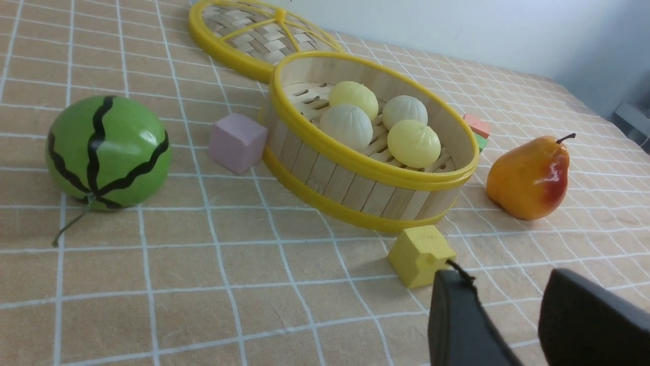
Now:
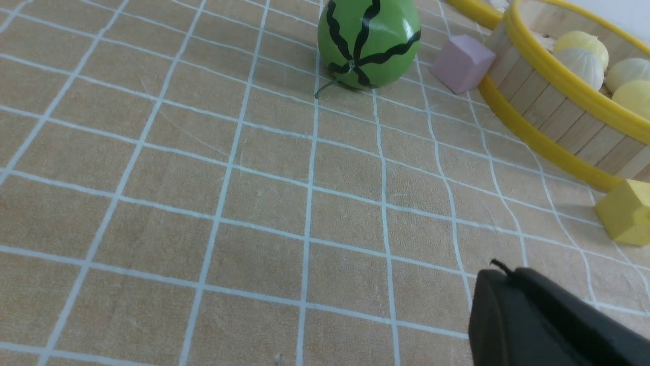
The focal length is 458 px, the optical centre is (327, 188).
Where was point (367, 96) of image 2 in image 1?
[131, 213]
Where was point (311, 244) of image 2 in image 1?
out of view
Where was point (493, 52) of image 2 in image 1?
[265, 126]
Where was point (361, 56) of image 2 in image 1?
[99, 186]
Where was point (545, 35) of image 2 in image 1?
[323, 84]
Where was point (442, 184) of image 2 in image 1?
[225, 297]
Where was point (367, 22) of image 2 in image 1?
[95, 150]
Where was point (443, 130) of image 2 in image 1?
[225, 226]
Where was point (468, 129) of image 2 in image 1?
[254, 214]
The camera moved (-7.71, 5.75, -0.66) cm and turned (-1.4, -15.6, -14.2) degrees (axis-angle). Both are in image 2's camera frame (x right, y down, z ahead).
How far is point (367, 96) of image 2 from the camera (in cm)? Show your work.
In image 1: (131, 213)
Lens distortion: small
Without the rotation = (131, 213) rotated by (1.4, 15.6, 14.2) degrees = (266, 170)
Parallax in x = 266 - 367 = -101 px
Pixels from centre = 266 - 327 = -61 px
Depth = (focal length × move right - pixels from centre × move ahead) / parallax = (458 × (-7.71) - (-61) × (-0.66)) / (-101) = (-3531.18 - 40.26) / (-101) = -3571.44 / (-101) = 35.4 cm
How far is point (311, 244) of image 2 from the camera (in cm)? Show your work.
In image 1: out of view, so can't triangulate
Estimated depth ≈ 24.1 cm
